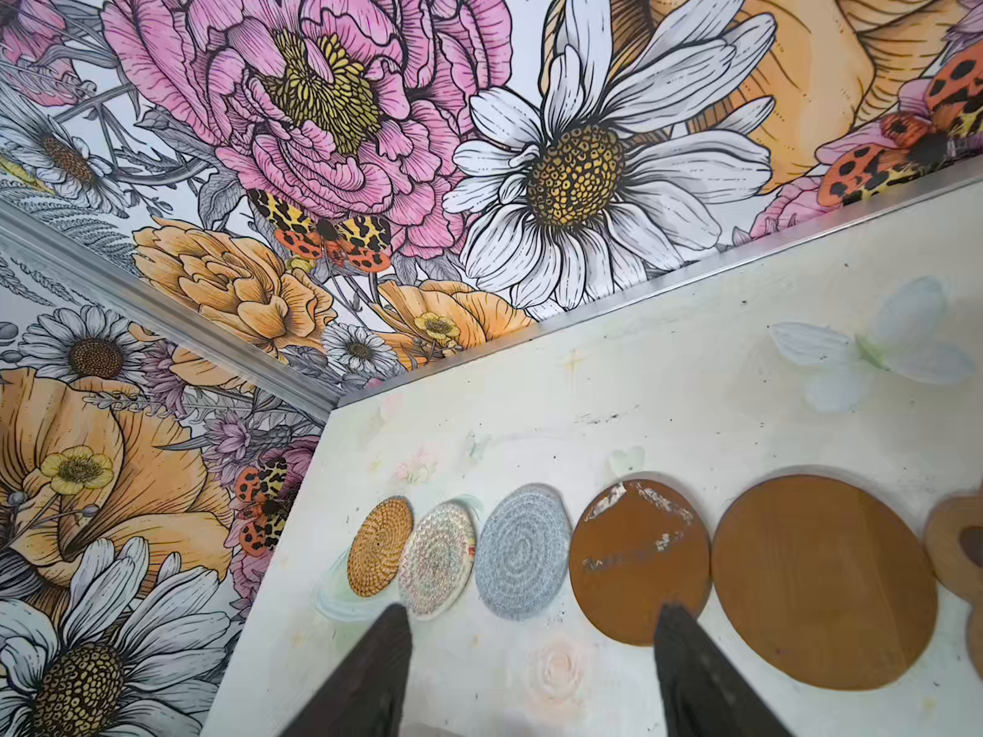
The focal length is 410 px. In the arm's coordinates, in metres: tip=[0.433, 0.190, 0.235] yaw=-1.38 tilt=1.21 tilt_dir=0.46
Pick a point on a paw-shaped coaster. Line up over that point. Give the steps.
Paw-shaped coaster: at (962, 548)
Spot straight below the gripper: (751, 686)
Gap right in the picture: about 0.121 m
Gap up in the picture: about 0.050 m
Picture right, in the arm's axes = (cos(yaw), sin(yaw)) = (cos(-1.38), sin(-1.38)) = (0.190, -0.982)
Picture up, in the arm's axes = (-sin(yaw), cos(yaw)) = (0.982, 0.190)
Move = gap right * picture right + gap up * picture up = 0.121 * (0.190, -0.982) + 0.050 * (0.982, 0.190) = (0.072, -0.109) m
Target = tip + move = (0.433, 0.190) + (0.072, -0.109) = (0.505, 0.081) m
Length of the move = sqrt(0.072^2 + (-0.109)^2) = 0.131 m
Already lined up (within 0.02 m)? 0.131 >= 0.02, so no
